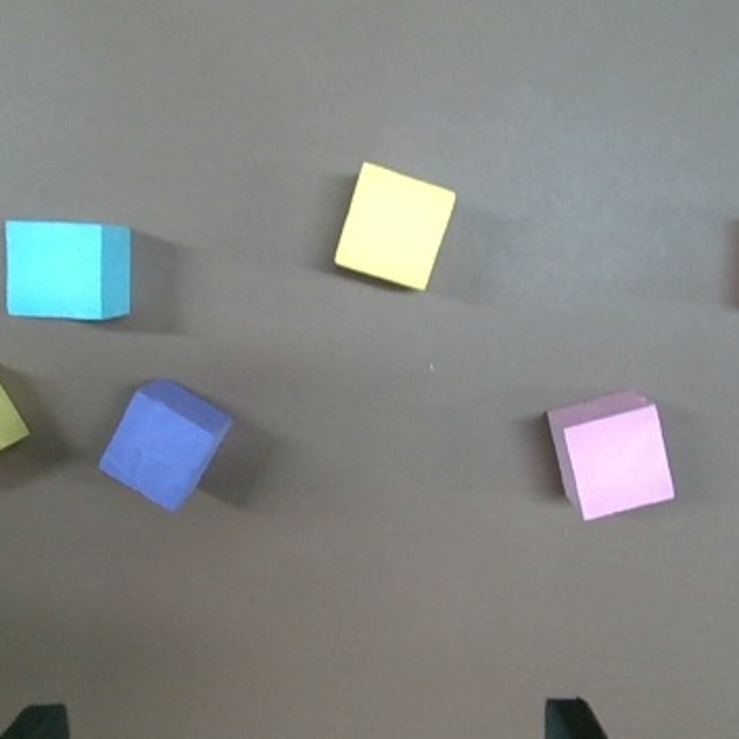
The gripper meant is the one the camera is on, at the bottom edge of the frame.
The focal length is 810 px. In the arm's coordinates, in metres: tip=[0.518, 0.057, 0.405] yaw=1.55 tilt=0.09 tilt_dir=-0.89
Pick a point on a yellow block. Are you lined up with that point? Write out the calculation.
Yellow block: at (397, 218)
Going straight down, the gripper lands at: (381, 399)
Offset right in the picture ≈ 0.014 m
Offset up in the picture ≈ 0.119 m
Picture right, in the arm's axes = (cos(yaw), sin(yaw)) = (cos(1.55), sin(1.55)) = (0.021, 1.000)
Picture up, in the arm's axes = (-sin(yaw), cos(yaw)) = (-1.000, 0.021)
Move = offset right × picture right + offset up × picture up = 0.014 × (0.021, 1.000) + 0.119 × (-1.000, 0.021) = (-0.119, 0.016) m
New position = tip + move = (0.518, 0.057) + (-0.119, 0.016) = (0.399, 0.073) m
Distance to move = √((-0.119)² + 0.016²) = 0.120 m
Lined up (within 0.02 m)? 0.120 ≥ 0.02, so no
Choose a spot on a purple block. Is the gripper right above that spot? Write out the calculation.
Purple block: at (165, 441)
Going straight down, the gripper lands at: (381, 399)
Offset right in the picture ≈ -0.137 m
Offset up in the picture ≈ -0.018 m
Picture right, in the arm's axes = (cos(yaw), sin(yaw)) = (cos(1.55), sin(1.55)) = (0.021, 1.000)
Picture up, in the arm's axes = (-sin(yaw), cos(yaw)) = (-1.000, 0.021)
Move = offset right × picture right + offset up × picture up = -0.137 × (0.021, 1.000) + (-0.018) × (-1.000, 0.021) = (0.015, -0.137) m
New position = tip + move = (0.518, 0.057) + (0.015, -0.137) = (0.533, -0.080) m
Distance to move = √(0.015² + (-0.137)²) = 0.138 m
Lined up (within 0.02 m)? 0.138 ≥ 0.02, so no
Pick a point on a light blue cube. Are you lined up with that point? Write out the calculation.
Light blue cube: at (69, 270)
Going straight down, the gripper lands at: (381, 399)
Offset right in the picture ≈ -0.191 m
Offset up in the picture ≈ 0.092 m
Picture right, in the arm's axes = (cos(yaw), sin(yaw)) = (cos(1.55), sin(1.55)) = (0.021, 1.000)
Picture up, in the arm's axes = (-sin(yaw), cos(yaw)) = (-1.000, 0.021)
Move = offset right × picture right + offset up × picture up = -0.191 × (0.021, 1.000) + 0.092 × (-1.000, 0.021) = (-0.096, -0.189) m
New position = tip + move = (0.518, 0.057) + (-0.096, -0.189) = (0.422, -0.132) m
Distance to move = √((-0.096)² + (-0.189)²) = 0.212 m
Lined up (within 0.02 m)? 0.212 ≥ 0.02, so no
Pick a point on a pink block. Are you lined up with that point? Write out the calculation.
Pink block: at (606, 441)
Going straight down, the gripper lands at: (381, 399)
Offset right in the picture ≈ 0.143 m
Offset up in the picture ≈ -0.019 m
Picture right, in the arm's axes = (cos(yaw), sin(yaw)) = (cos(1.55), sin(1.55)) = (0.021, 1.000)
Picture up, in the arm's axes = (-sin(yaw), cos(yaw)) = (-1.000, 0.021)
Move = offset right × picture right + offset up × picture up = 0.143 × (0.021, 1.000) + (-0.019) × (-1.000, 0.021) = (0.022, 0.143) m
New position = tip + move = (0.518, 0.057) + (0.022, 0.143) = (0.540, 0.200) m
Distance to move = √(0.022² + 0.143²) = 0.145 m
Lined up (within 0.02 m)? 0.145 ≥ 0.02, so no
